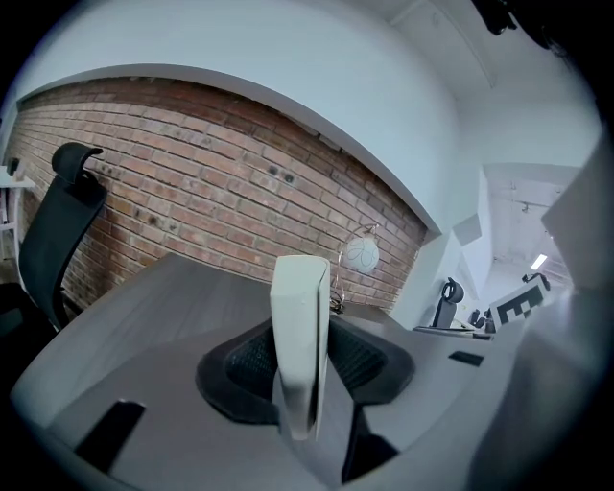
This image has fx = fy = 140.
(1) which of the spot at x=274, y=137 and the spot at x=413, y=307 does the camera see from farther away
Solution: The spot at x=413, y=307 is more distant.
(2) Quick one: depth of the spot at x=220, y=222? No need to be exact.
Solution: It's about 45cm away.
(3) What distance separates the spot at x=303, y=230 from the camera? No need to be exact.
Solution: Close to 56cm.
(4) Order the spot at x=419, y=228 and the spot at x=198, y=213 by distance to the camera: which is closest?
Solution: The spot at x=198, y=213, by the look of it.
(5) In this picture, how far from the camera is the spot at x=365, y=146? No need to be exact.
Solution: Close to 43cm.
